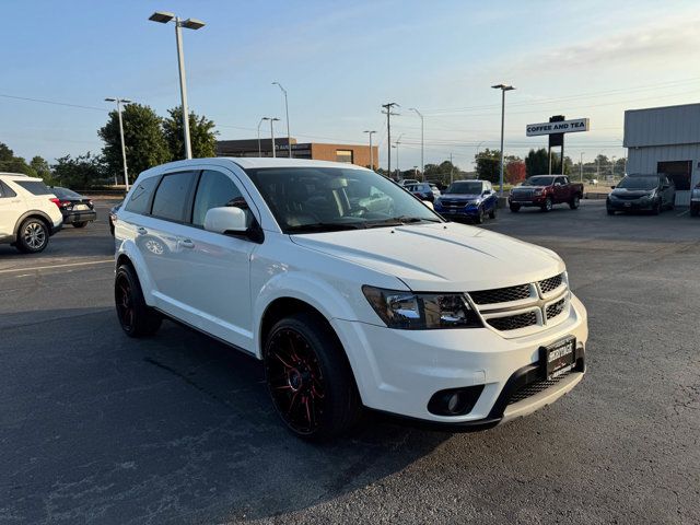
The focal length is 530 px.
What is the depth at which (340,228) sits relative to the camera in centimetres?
374

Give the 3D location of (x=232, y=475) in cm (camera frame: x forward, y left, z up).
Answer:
(304, 67, -121)

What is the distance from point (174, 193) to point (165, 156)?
159 feet

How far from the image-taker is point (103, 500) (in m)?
2.82

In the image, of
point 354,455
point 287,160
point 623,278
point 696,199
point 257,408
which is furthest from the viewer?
point 696,199

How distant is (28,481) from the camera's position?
2994mm

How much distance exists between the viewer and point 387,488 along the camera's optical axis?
9.48 ft

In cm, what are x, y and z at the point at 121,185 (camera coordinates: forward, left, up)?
(6034, 2577, 871)

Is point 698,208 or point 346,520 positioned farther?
point 698,208

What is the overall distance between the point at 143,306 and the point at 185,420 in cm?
203

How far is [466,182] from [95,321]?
59.6 ft

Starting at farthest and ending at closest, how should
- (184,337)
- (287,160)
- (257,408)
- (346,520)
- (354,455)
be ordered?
(184,337), (287,160), (257,408), (354,455), (346,520)

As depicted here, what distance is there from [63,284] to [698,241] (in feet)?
48.5

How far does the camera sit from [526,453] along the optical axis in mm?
3230

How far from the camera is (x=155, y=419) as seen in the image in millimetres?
3748

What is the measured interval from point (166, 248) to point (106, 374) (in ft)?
3.95

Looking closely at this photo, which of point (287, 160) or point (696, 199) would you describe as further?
point (696, 199)

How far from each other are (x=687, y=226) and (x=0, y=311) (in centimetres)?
1938

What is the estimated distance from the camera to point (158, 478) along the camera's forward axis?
9.89 ft

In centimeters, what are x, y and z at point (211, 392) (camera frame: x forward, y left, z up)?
(421, 109, -102)

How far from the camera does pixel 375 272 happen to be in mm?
2854

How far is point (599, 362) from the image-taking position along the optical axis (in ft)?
15.6

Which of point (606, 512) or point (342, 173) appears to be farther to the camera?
point (342, 173)
